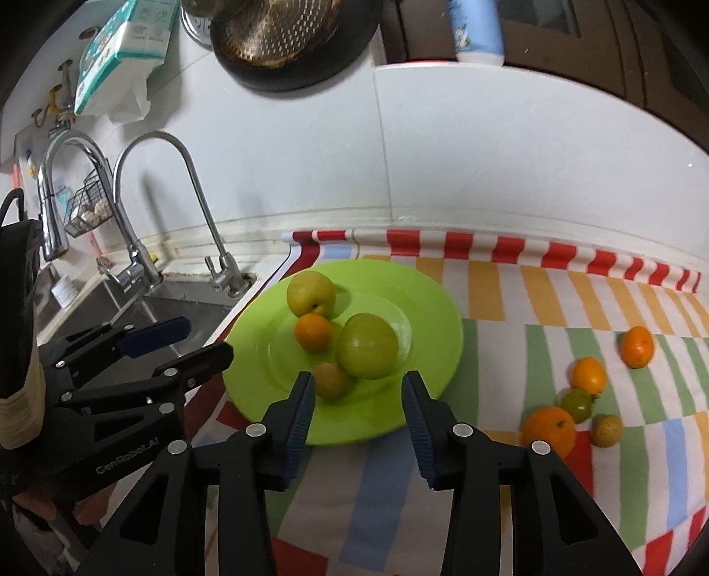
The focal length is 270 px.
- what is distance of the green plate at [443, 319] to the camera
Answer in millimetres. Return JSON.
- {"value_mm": 233}
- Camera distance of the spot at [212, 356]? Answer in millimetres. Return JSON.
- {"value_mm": 135}
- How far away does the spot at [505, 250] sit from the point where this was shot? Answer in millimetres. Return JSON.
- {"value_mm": 300}
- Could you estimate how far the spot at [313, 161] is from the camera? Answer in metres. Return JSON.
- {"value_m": 0.323}
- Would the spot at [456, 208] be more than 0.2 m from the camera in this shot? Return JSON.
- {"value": true}
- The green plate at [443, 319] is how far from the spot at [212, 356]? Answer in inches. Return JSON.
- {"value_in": 7.3}
